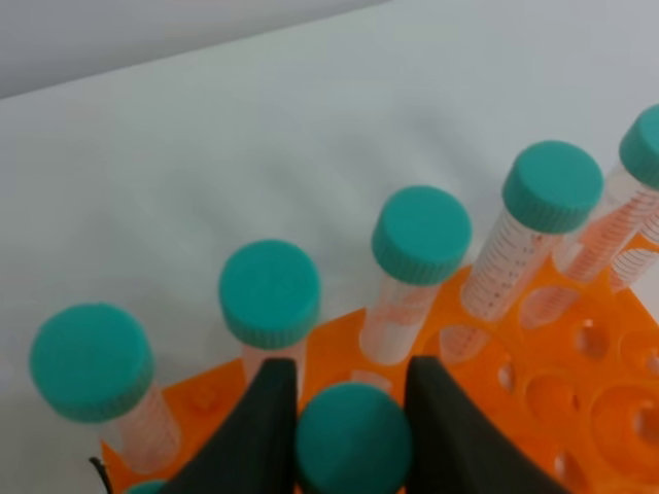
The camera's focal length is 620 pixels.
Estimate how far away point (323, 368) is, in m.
0.147
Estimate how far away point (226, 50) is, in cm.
27.4
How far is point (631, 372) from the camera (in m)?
0.163
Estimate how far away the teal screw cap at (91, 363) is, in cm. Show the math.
Real size: about 1.8 cm
Edges: (65, 309), (118, 416)
Size in pixels = sqrt((118 - 65)^2 + (416 - 309)^2) = 119 px
Depth = focal length * real size / size in pixels = 620 * 1.8 / 119 = 9.4 cm
